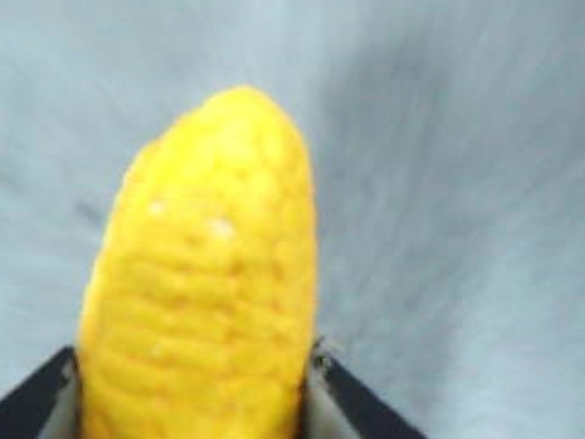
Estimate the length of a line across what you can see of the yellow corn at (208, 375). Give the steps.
Actual span ≈ 3.2 cm
Edges: (78, 361), (300, 386)
Span in the image = √((300 - 78)² + (386 - 361)²) = 223 px
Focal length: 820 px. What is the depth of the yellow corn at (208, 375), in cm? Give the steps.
Depth = focal length · actual span / span in the image = 820 · 3.2 / 223 = 11.8 cm
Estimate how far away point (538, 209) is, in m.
0.203
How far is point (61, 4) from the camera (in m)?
0.219
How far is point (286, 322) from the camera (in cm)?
11.5
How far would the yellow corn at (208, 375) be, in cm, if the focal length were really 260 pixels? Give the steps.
Depth = focal length · actual span / span in the image = 260 · 3.2 / 223 = 3.7 cm
